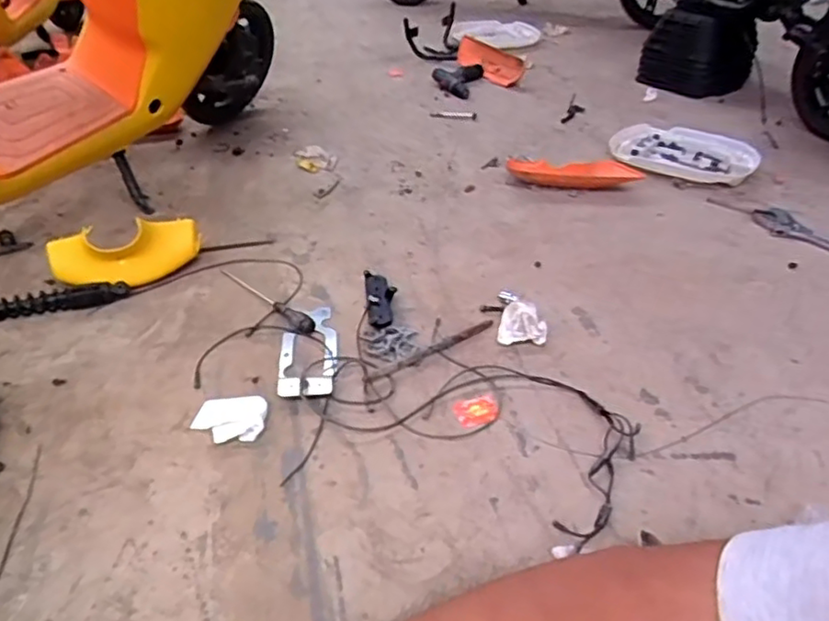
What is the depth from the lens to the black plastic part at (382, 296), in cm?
123.5
